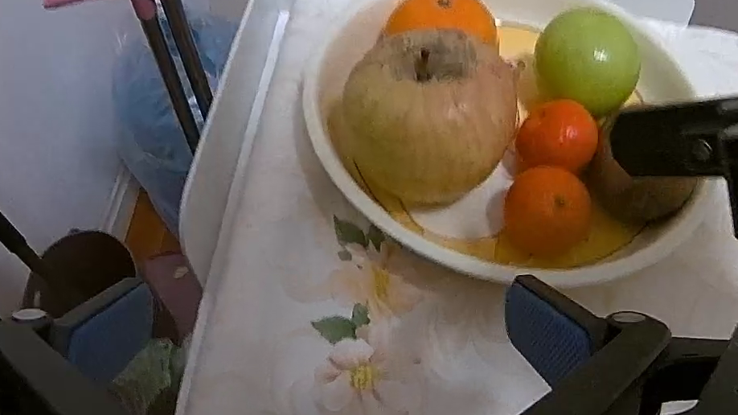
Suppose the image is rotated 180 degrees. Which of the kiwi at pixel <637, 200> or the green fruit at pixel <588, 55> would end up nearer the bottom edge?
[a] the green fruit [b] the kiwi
[a]
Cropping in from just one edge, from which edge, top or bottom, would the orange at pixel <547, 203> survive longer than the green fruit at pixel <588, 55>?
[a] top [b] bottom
[a]
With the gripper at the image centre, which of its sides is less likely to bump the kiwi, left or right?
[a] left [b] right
[a]
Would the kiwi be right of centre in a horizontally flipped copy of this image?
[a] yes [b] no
[b]
